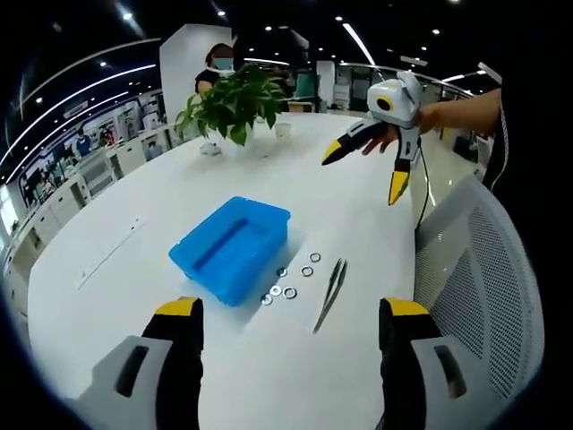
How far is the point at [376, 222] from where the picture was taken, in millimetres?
I'd say 346 mm.

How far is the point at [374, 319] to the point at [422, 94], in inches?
About 12.6 in.

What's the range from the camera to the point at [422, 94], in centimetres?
Approximately 18.2 cm.

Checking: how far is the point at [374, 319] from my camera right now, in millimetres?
Estimated at 199 mm.

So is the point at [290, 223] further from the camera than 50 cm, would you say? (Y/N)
N

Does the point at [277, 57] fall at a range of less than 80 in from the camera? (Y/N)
N

